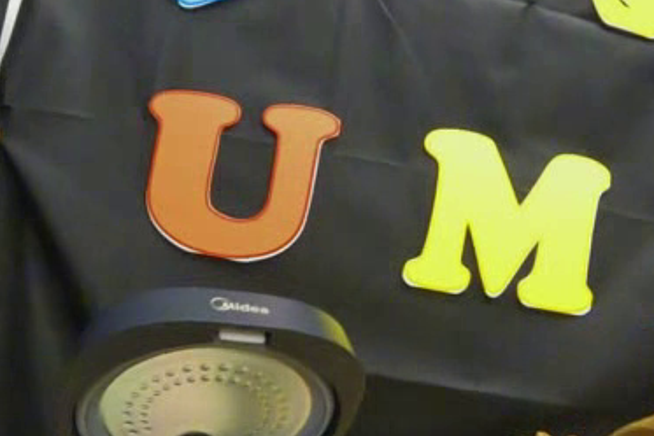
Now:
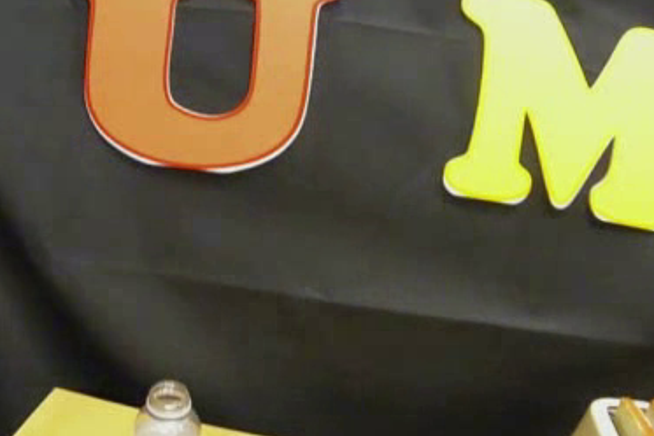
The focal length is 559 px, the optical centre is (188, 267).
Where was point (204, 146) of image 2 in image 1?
[230, 241]
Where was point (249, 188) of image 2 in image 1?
[261, 273]
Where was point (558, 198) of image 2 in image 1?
[491, 290]
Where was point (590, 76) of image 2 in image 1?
[520, 196]
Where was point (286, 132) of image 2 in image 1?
[290, 235]
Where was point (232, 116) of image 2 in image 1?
[252, 220]
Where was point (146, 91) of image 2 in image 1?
[192, 197]
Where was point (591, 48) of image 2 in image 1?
[522, 173]
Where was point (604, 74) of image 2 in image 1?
[531, 194]
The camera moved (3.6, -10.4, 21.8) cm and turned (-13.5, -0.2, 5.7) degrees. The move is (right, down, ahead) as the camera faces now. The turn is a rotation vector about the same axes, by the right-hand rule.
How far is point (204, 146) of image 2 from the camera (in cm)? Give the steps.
In image 1: (230, 241)
Lens distortion: too large to triangulate
Estimated depth ~ 64.4 cm
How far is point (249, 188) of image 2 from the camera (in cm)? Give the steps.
In image 1: (261, 273)
Lens distortion: too large to triangulate
Estimated depth ~ 65.0 cm
